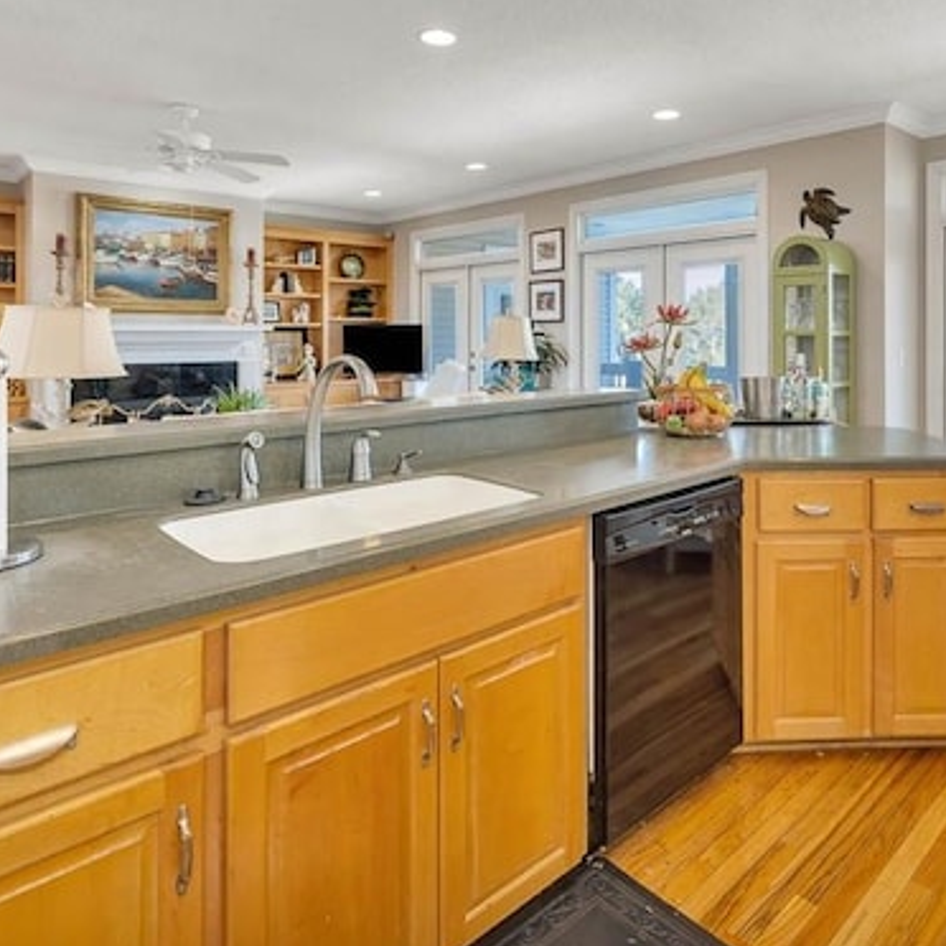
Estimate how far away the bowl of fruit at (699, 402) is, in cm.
281.2
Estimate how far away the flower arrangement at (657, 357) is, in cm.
310.0
